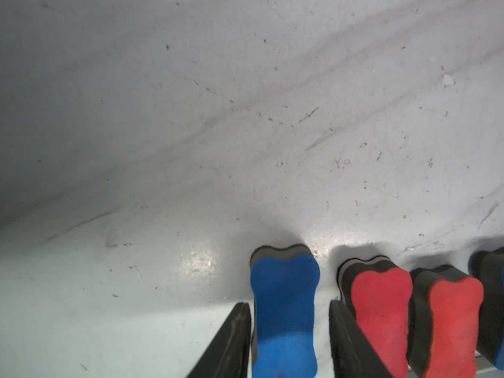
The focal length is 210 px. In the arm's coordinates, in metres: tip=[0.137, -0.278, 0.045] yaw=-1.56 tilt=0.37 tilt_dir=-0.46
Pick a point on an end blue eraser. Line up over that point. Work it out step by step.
End blue eraser: at (283, 310)
Going straight down, the gripper lands at: (282, 303)
Error right in the image ~ 0.000 m
Error up in the image ~ -0.004 m
Image right, in the arm's axes = (cos(yaw), sin(yaw)) = (cos(-1.56), sin(-1.56)) = (0.011, -1.000)
Image up, in the arm's axes = (-sin(yaw), cos(yaw)) = (1.000, 0.011)
Move = error right * image right + error up * image up = 0.000 * (0.011, -1.000) + (-0.004) * (1.000, 0.011) = (-0.004, 0.000) m
New position = tip + move = (0.137, -0.278) + (-0.004, 0.000) = (0.133, -0.278) m
Distance to move = sqrt((-0.004)**2 + 0.000**2) = 0.004 m
Already lined up (within 0.02 m)? 0.004 < 0.02, so yes
